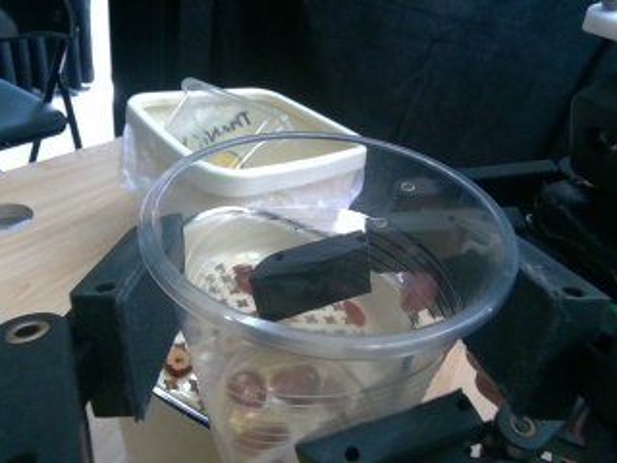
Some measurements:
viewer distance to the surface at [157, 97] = 34.6 cm.
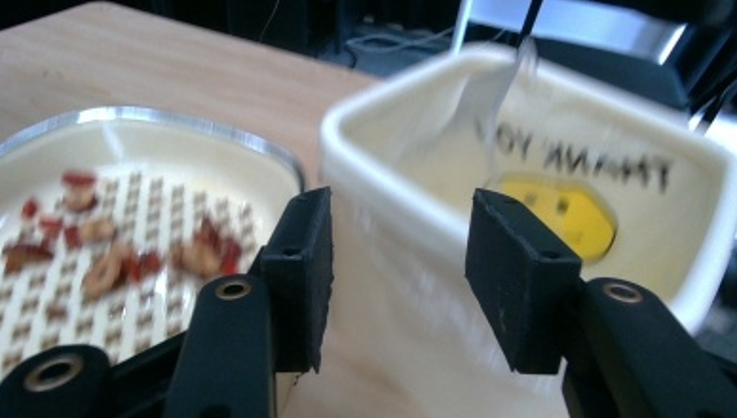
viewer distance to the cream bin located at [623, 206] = 24.5 cm.
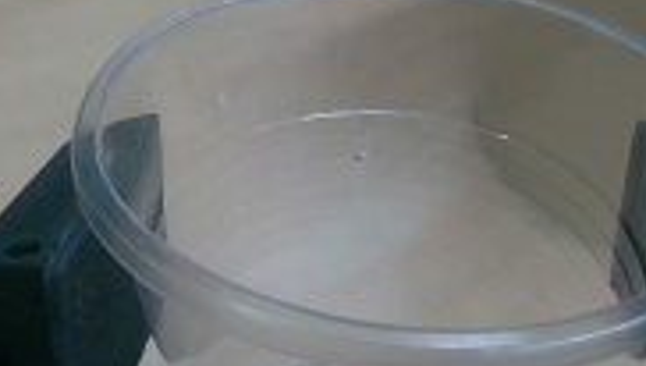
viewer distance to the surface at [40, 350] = 7.1 cm.
